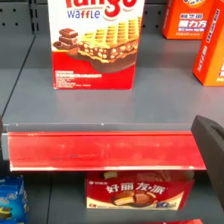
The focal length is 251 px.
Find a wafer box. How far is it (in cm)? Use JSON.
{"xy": [98, 39], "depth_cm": 27.5}
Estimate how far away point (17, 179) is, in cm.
54.9
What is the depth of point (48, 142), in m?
0.252
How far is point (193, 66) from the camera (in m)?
0.366
